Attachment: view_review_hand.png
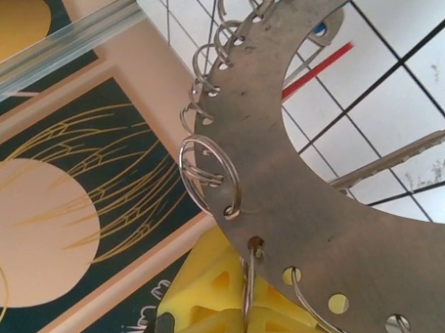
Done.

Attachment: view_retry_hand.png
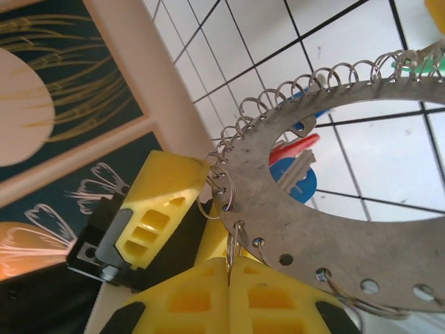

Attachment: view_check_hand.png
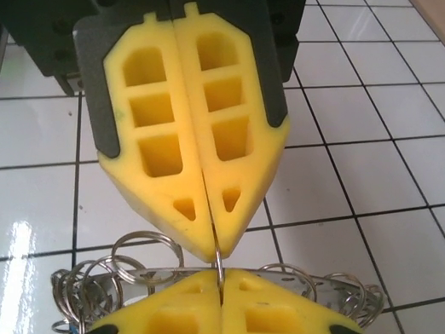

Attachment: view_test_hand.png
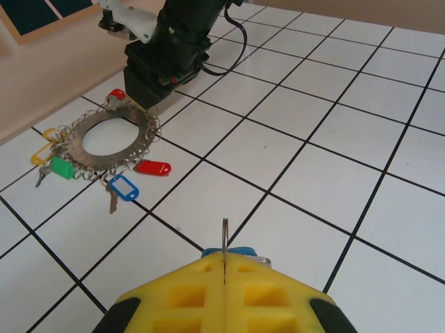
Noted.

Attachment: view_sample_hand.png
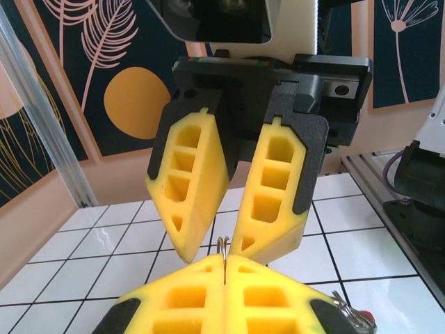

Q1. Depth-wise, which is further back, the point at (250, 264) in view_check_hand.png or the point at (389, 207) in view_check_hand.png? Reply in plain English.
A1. The point at (389, 207) in view_check_hand.png is further away.

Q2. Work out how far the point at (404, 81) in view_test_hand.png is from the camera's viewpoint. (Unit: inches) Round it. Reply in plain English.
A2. Around 17 inches.

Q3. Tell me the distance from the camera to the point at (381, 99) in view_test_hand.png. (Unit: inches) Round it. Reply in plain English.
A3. Roughly 16 inches.

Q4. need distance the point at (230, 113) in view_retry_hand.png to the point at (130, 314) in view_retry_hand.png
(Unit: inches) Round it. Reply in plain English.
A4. Looks like 19 inches.

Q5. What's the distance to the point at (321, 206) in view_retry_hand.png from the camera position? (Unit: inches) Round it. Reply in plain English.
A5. 17 inches, roughly.

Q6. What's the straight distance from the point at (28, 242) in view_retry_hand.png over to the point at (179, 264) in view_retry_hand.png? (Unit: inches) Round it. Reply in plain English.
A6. It's about 24 inches.

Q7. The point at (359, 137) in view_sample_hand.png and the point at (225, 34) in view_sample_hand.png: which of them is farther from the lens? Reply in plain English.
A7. The more distant is the point at (359, 137) in view_sample_hand.png.

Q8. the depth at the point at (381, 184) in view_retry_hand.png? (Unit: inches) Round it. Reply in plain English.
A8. 12 inches or so.

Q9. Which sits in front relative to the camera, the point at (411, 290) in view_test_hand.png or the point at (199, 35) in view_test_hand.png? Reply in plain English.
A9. the point at (411, 290) in view_test_hand.png

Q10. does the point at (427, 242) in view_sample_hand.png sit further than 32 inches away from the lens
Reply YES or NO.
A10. NO

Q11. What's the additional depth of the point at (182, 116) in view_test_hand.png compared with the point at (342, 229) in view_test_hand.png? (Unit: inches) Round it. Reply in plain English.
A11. Looks like 6 inches.

